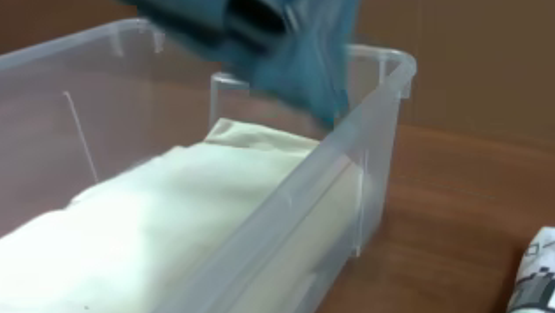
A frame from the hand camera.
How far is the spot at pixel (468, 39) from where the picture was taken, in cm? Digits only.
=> 57.2
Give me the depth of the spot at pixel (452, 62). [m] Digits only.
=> 0.591
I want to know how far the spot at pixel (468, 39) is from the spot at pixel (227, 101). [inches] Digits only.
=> 10.2
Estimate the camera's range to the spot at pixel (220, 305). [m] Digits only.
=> 0.203
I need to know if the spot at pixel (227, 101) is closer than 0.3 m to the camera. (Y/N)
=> N
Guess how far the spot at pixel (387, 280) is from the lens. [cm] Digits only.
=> 40.0
